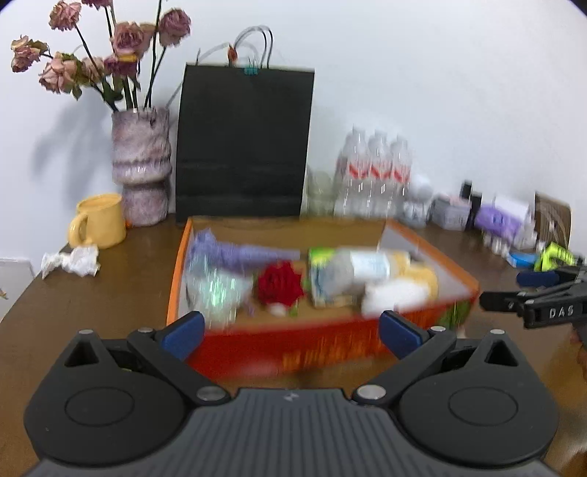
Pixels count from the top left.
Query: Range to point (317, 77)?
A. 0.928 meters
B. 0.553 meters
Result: B
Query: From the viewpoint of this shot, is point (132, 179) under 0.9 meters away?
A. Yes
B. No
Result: A
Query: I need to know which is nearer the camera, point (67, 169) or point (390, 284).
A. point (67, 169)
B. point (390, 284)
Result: B
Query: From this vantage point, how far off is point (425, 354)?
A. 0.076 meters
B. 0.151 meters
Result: A
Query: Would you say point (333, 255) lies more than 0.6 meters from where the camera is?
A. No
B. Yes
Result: A
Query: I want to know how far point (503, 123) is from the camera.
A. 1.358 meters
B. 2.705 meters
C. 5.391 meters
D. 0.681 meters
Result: D
